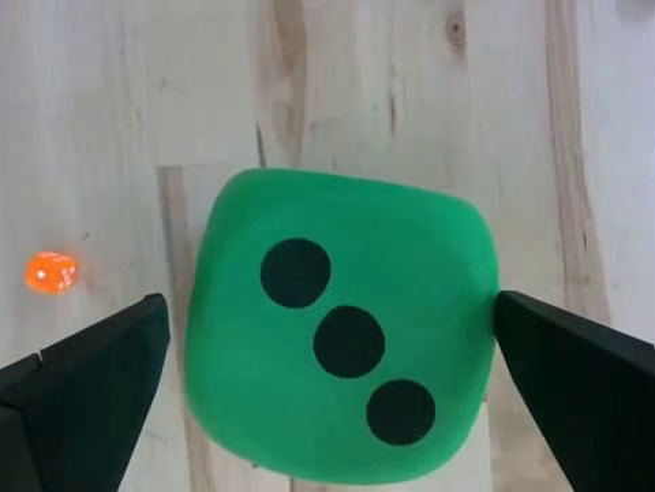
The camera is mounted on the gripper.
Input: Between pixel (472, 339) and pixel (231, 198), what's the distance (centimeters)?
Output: 7.0 cm.
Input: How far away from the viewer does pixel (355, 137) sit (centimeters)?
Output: 18.3 cm.
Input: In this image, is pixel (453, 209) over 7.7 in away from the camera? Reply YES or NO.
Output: NO.
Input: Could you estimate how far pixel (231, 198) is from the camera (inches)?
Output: 4.5 in.
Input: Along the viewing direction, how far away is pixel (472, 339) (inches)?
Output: 4.3 in.
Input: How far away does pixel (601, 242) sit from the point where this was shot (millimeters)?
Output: 187 mm.
